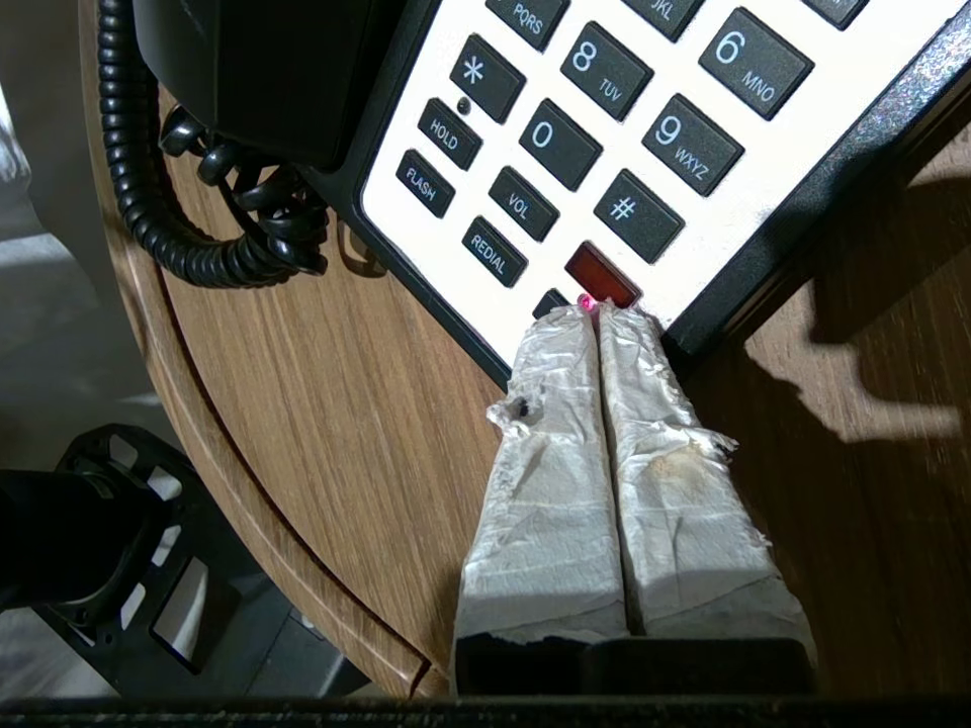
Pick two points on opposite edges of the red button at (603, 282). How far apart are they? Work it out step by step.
Real span: about 1.4 cm
Edges: (573, 254), (629, 306)
Span in pixels = sqrt((629 - 573)^2 + (306 - 254)^2) = 76 px
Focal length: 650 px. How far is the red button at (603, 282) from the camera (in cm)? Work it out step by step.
Depth = focal length * real span / span in pixels = 650 * 1.4 / 76 = 12.0 cm
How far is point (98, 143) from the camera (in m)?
0.231
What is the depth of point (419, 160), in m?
0.134
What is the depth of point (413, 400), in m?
0.193
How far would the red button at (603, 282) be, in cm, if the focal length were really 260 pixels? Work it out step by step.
Depth = focal length * real span / span in pixels = 260 * 1.4 / 76 = 4.8 cm
